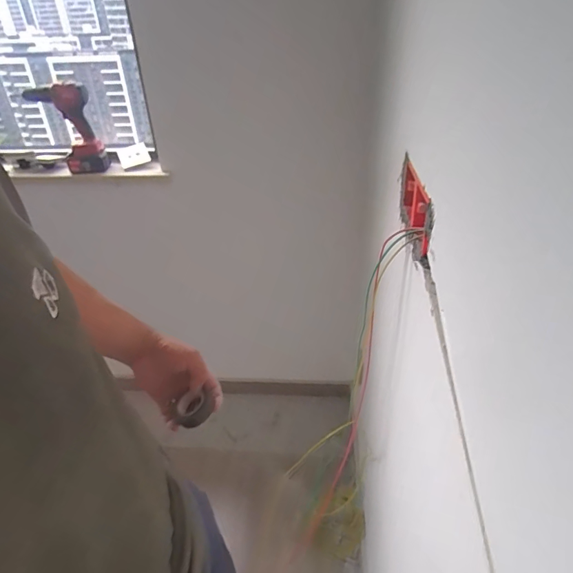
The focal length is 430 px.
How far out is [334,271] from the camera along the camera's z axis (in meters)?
1.146

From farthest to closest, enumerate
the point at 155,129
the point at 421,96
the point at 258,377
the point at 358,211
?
the point at 258,377 → the point at 155,129 → the point at 358,211 → the point at 421,96

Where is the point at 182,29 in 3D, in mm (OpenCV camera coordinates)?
(-226, -557, 923)

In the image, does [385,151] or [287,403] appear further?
[287,403]

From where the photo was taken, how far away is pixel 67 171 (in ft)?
4.196

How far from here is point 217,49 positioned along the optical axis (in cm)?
82.6

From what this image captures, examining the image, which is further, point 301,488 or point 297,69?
point 301,488

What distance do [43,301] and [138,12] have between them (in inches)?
39.48

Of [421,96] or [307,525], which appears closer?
[421,96]

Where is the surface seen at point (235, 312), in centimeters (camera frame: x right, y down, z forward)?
(-17.0, 8.5, 141.1)

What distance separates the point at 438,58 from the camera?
45.5 cm

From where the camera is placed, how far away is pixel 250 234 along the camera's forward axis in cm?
124.9

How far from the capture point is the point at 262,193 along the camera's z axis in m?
1.135

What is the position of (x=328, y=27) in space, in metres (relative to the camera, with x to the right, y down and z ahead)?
(0.056, -0.343, 0.566)

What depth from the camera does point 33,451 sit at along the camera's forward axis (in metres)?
0.236

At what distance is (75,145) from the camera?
1.246 metres

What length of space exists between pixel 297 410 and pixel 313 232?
788 mm

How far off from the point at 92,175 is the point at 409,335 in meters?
1.028

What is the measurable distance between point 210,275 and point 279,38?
2.730 feet

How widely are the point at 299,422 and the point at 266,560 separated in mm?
459

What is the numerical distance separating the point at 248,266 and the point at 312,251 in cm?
24.9

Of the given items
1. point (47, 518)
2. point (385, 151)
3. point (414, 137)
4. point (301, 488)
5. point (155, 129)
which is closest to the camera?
point (47, 518)

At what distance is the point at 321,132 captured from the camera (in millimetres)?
828
